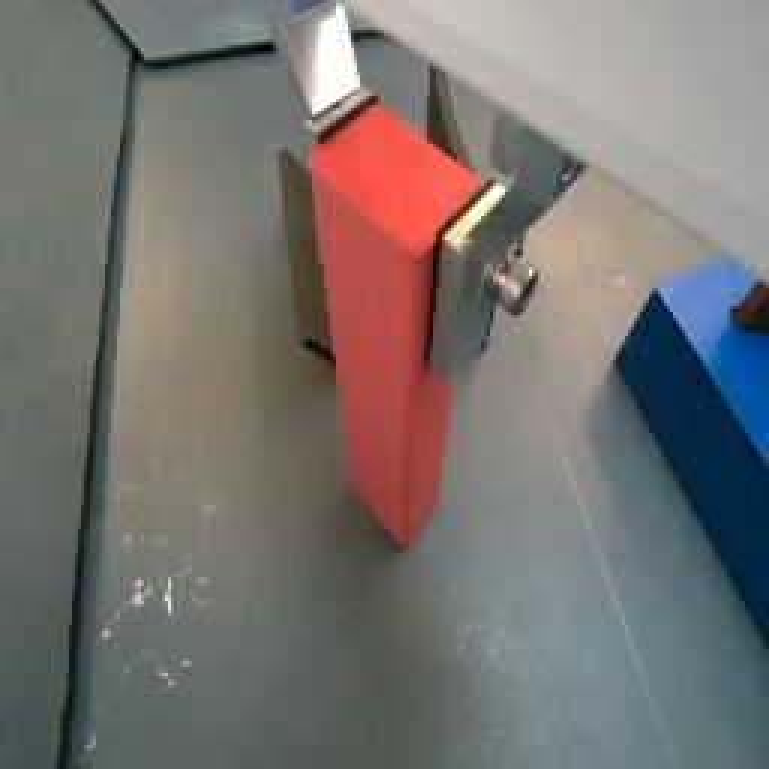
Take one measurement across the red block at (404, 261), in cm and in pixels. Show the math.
Real span ≈ 14.6 cm
Opposite edges: (389, 116), (432, 510)
Span in the image = √((432 − 389)² + (510 − 116)²) = 396 px
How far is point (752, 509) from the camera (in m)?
0.205
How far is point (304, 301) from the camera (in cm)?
24.9
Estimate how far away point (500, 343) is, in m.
0.283
